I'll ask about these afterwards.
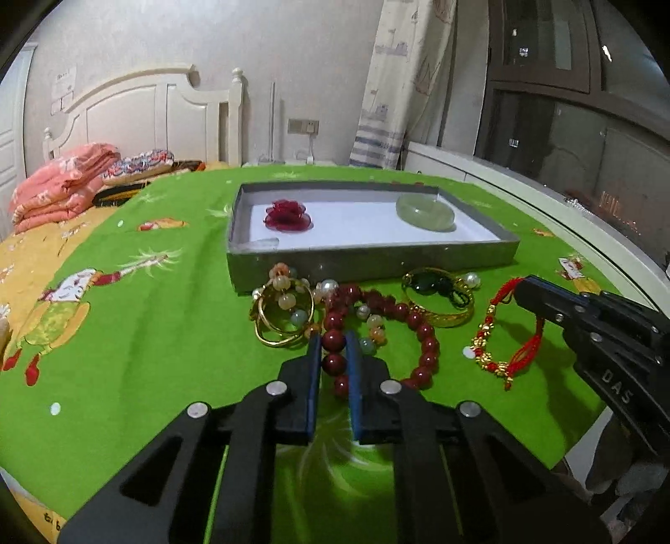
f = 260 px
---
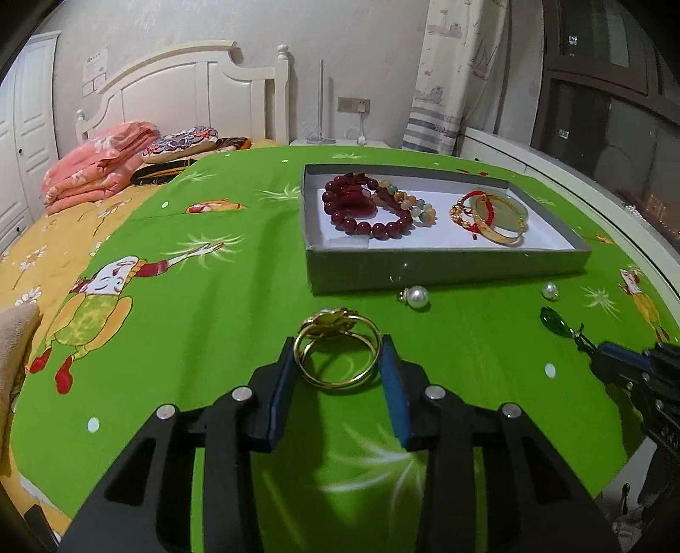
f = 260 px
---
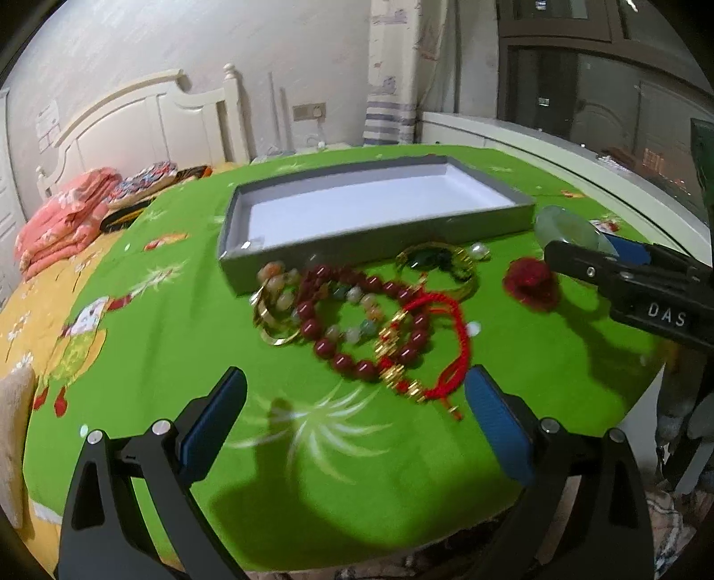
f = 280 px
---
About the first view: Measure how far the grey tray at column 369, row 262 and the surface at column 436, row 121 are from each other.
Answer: approximately 1067 millimetres
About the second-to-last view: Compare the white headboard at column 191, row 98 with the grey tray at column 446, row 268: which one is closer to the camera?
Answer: the grey tray
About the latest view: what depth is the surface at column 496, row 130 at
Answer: approximately 536 millimetres
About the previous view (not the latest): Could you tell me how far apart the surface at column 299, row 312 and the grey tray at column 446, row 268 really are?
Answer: approximately 96 millimetres
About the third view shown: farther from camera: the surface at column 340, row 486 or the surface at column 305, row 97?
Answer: the surface at column 305, row 97
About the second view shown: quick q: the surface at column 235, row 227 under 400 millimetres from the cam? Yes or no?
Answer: yes
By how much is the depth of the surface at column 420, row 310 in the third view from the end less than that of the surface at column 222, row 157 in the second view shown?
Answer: 259 millimetres
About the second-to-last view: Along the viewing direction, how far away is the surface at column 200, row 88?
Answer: approximately 973 millimetres
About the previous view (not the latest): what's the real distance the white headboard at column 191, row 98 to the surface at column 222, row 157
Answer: approximately 1107 millimetres
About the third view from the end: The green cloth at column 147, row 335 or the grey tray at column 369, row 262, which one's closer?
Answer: the green cloth
